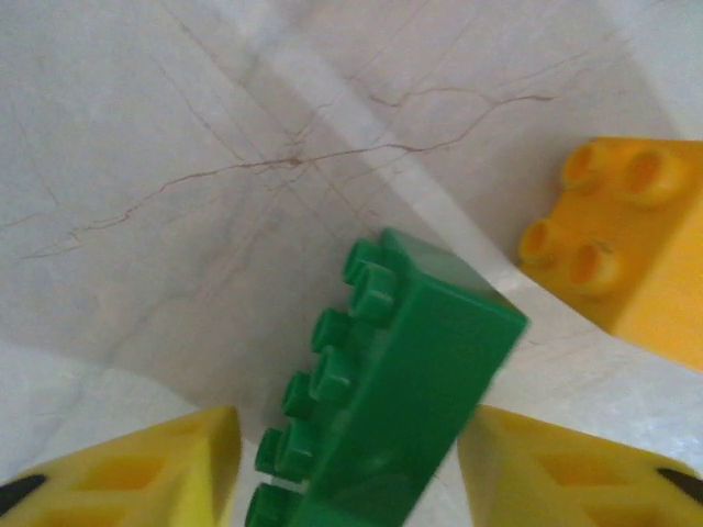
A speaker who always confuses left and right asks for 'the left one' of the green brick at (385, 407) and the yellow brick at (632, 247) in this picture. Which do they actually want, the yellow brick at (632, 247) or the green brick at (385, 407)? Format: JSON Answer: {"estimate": "the yellow brick"}
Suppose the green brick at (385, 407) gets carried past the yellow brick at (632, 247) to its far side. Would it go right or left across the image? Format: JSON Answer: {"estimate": "right"}
